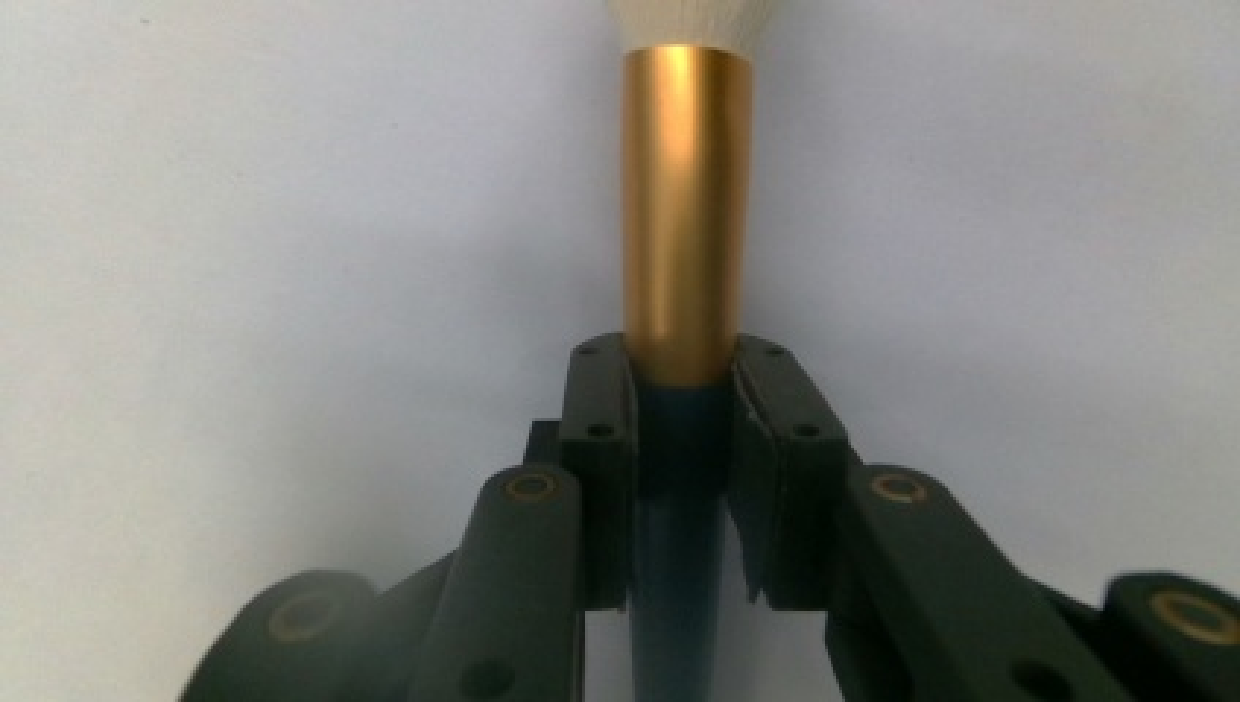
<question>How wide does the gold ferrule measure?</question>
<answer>15 millimetres wide.</answer>
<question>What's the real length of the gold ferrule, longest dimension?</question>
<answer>Roughly 39 millimetres.</answer>
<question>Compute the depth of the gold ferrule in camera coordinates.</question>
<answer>Roughly 71 millimetres.</answer>
